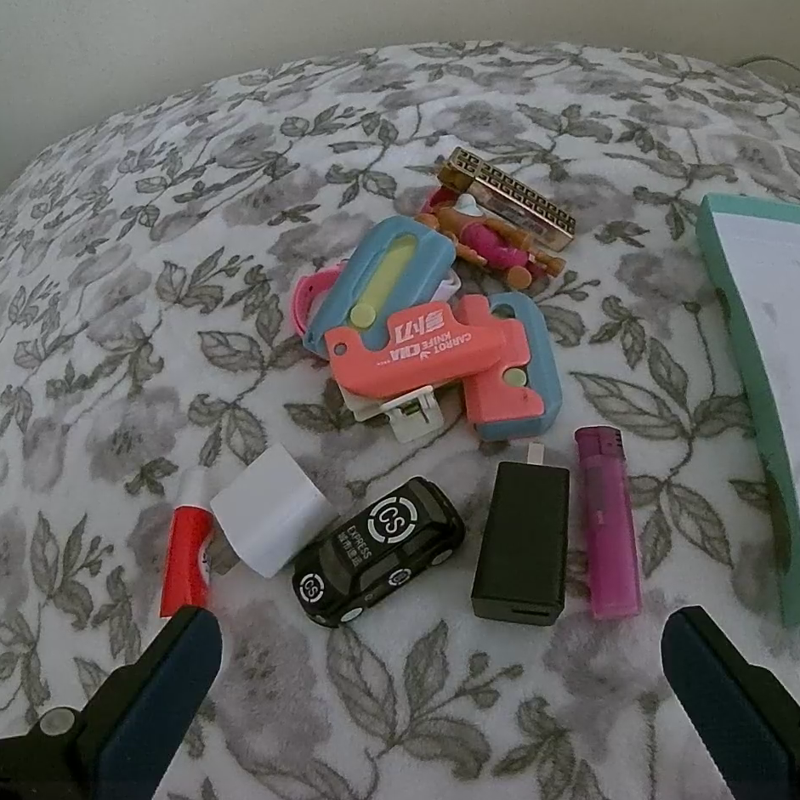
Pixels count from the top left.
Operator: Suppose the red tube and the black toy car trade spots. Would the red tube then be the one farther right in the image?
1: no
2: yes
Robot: 2
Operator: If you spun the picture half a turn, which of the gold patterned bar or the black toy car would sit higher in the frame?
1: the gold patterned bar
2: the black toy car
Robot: 2
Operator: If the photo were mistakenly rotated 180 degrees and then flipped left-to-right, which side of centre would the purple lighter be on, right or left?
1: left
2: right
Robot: 2
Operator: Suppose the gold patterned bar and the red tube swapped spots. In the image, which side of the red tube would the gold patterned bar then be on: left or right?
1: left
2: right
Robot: 1
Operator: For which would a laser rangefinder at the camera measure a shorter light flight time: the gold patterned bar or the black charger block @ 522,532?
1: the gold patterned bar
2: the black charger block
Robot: 2
